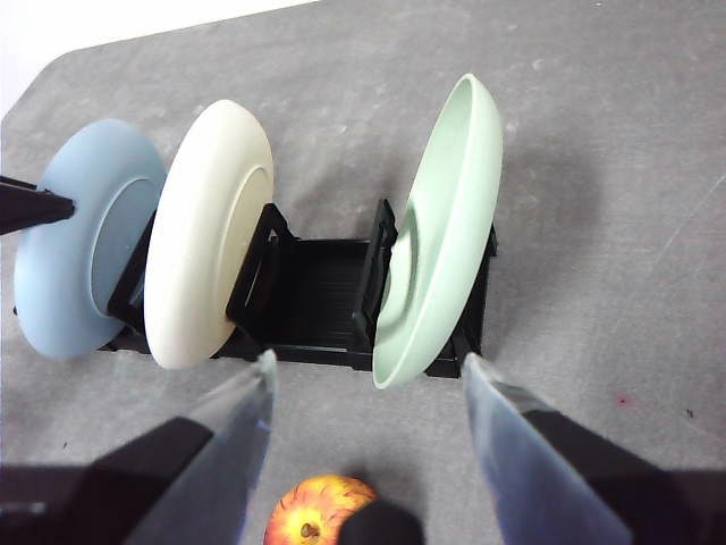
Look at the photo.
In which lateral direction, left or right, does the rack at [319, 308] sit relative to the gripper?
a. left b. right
a
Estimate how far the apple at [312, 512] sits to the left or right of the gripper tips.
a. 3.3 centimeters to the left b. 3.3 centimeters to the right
a
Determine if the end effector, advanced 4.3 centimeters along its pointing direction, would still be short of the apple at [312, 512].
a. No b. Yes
b
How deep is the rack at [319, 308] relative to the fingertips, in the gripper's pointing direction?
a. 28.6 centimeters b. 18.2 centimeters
a
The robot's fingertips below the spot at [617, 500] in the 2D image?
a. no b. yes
a
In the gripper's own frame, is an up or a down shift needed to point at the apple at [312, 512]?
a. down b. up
a
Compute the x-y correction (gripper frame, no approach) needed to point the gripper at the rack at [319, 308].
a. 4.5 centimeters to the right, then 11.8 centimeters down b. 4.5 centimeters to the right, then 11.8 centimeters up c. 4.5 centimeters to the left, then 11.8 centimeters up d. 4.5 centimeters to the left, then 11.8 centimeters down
d
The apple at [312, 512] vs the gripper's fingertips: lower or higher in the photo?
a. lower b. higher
a
